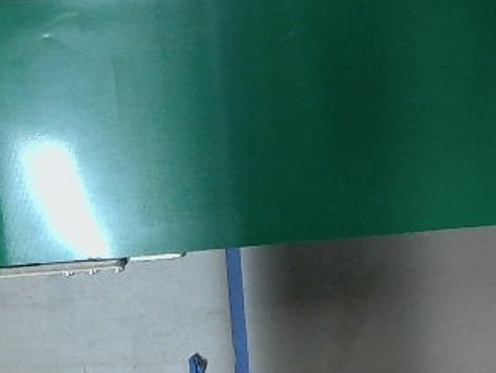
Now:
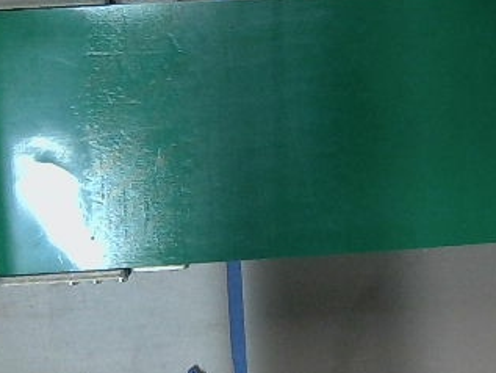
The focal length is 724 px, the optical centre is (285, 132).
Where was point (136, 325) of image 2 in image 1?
[137, 314]
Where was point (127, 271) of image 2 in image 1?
[123, 261]
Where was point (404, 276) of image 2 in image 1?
[406, 260]
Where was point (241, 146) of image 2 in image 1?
[237, 131]
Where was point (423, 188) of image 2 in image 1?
[422, 170]
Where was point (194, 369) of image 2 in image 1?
[195, 357]
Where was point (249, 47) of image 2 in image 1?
[242, 30]
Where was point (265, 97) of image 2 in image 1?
[259, 81]
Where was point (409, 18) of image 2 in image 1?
out of view
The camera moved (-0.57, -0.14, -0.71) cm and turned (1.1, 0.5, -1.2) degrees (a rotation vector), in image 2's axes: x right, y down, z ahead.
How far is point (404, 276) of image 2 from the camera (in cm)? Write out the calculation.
Same point in image 1: (406, 260)
Lens distortion: small
With the camera's turn undone = (406, 260) rotated by (-1.1, -0.5, 1.2) degrees = (397, 277)
Parallax in x = 397 − 404 = -7 px, too small to triangulate
Depth by eye ≈ 50.1 cm
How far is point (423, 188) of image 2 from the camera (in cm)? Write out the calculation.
Same point in image 1: (422, 170)
Lens distortion: small
With the camera's turn undone = (422, 170) rotated by (-1.1, -0.5, 1.2) degrees = (415, 187)
Parallax in x = 415 − 423 = -8 px, too small to triangulate
Depth by eye ≈ 42.3 cm
